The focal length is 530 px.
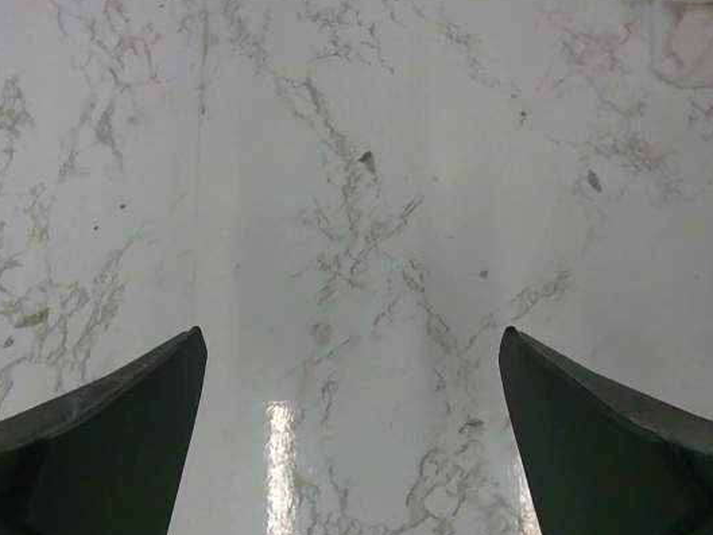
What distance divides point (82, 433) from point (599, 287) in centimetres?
26.1

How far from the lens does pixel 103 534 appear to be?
0.09m

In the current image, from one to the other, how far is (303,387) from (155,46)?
26.0 centimetres

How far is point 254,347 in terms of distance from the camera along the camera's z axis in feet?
1.01

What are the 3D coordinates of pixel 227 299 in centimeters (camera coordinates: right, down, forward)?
(-7.8, 1.9, 31.7)

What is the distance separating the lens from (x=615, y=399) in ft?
0.31

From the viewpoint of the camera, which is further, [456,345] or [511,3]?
[511,3]

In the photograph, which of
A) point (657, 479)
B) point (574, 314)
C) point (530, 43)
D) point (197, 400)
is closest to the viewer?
point (657, 479)

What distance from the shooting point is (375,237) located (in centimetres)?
30.8

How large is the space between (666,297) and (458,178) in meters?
0.13

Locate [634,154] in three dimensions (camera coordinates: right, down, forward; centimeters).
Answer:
(15.4, -6.3, 29.1)

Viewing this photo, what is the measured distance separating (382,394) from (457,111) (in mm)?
172

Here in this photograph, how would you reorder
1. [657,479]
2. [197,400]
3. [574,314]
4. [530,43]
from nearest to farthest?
[657,479], [197,400], [574,314], [530,43]

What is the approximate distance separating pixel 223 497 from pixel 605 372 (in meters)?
0.22

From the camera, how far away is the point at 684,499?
0.218ft

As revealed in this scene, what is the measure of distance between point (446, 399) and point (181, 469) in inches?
6.97

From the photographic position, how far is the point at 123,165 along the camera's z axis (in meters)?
0.35

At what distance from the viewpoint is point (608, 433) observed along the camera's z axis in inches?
3.40

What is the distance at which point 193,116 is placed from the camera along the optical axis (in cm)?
35.0

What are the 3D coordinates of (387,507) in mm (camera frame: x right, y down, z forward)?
(16, 126, 274)

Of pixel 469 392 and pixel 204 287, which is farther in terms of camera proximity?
pixel 204 287

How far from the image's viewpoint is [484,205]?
30.0cm

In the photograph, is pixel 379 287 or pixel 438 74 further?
pixel 438 74
